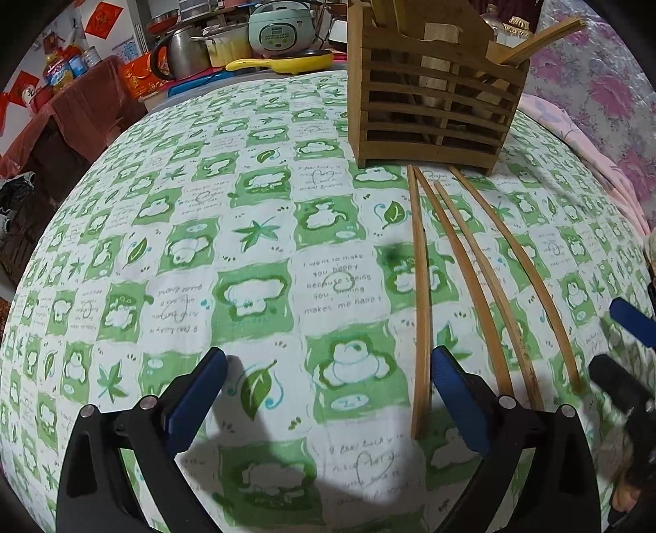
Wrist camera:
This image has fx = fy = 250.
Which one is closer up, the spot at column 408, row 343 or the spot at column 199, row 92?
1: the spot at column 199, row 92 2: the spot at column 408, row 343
2: the spot at column 408, row 343
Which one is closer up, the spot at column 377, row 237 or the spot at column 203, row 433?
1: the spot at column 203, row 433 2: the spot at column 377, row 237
1: the spot at column 203, row 433
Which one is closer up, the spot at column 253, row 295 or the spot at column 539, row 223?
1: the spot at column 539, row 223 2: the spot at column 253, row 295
2: the spot at column 253, row 295
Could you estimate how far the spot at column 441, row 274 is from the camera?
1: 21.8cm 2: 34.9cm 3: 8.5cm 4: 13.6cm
4: 13.6cm
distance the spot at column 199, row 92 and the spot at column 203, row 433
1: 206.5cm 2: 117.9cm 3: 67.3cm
3: 67.3cm
